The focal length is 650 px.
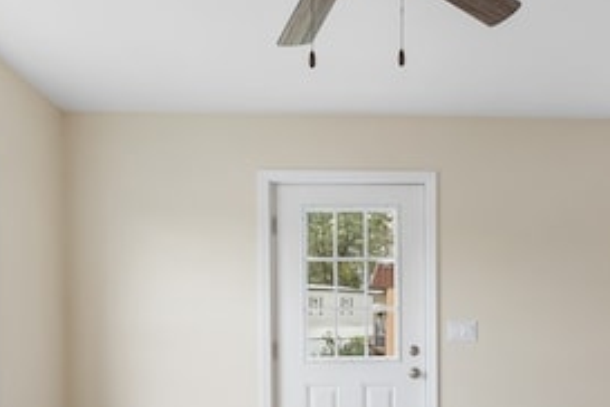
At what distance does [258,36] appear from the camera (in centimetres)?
311

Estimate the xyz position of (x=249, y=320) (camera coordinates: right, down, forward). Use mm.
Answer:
(-312, 691, 3766)

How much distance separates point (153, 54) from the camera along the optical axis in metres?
3.31

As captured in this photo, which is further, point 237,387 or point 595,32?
point 237,387

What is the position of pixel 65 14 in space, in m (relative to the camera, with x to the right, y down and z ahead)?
(-0.98, -0.76, 3.03)

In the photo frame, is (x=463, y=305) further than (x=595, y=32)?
Yes

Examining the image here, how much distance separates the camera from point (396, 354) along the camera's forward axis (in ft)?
12.2

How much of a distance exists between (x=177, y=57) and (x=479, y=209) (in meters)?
1.80

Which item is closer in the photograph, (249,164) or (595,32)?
(595,32)

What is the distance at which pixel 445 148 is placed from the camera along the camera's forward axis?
12.5 feet

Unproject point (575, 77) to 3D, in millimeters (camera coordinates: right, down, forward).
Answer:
(1366, -619, 3295)

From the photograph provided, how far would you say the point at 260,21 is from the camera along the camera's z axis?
9.81ft

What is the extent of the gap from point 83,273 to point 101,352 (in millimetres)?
461

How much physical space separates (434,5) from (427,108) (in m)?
0.96

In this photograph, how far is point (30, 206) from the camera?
3.59 metres

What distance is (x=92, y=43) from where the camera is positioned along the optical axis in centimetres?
325

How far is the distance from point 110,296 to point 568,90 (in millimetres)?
2771

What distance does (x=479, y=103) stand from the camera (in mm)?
3634

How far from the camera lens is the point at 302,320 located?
3786 mm

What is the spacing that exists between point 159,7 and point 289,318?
5.80 feet

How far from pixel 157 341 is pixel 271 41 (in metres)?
1.80
